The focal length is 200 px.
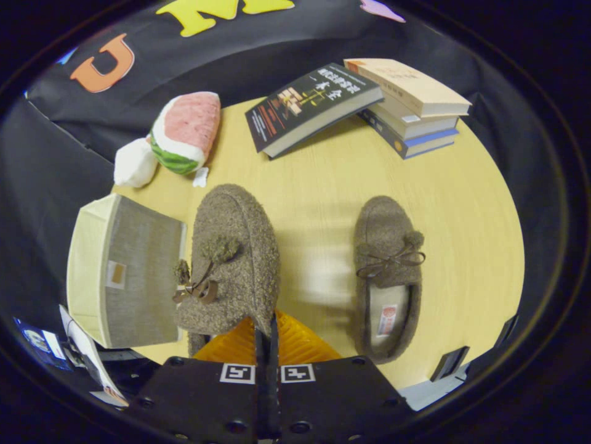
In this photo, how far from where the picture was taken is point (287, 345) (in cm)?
8.8

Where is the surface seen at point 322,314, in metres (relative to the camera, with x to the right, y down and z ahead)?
(0.040, 0.141, 0.238)

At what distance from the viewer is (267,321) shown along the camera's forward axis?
0.11 meters

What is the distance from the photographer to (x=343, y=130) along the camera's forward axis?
0.35 m

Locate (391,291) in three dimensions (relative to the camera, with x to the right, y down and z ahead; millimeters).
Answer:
(104, 83, 181)

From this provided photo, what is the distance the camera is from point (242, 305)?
0.375 feet

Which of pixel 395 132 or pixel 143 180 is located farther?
pixel 143 180

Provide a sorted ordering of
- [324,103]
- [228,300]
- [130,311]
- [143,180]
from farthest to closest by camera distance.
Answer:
[143,180] → [324,103] → [130,311] → [228,300]

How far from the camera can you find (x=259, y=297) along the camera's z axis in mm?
115

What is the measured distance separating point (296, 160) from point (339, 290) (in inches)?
10.34

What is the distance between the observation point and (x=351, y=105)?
0.27m

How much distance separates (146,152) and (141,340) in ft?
1.64

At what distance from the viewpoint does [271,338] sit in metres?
0.10

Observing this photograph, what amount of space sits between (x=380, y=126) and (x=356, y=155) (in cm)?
9.0

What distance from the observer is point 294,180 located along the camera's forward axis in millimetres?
333

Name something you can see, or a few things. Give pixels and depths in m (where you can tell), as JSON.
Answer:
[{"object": "white insole tag", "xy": [388, 320]}, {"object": "box", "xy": [132, 277], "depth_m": 0.202}, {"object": "dark book", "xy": [311, 106], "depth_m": 0.287}]

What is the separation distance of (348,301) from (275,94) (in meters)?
0.47

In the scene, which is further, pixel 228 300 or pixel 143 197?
pixel 143 197
